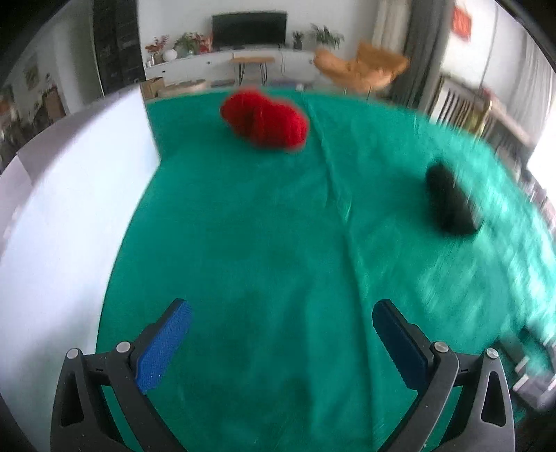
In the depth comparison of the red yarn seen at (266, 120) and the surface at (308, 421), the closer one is the surface at (308, 421).
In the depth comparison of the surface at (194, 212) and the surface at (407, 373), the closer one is the surface at (407, 373).
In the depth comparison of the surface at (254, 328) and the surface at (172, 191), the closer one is the surface at (254, 328).
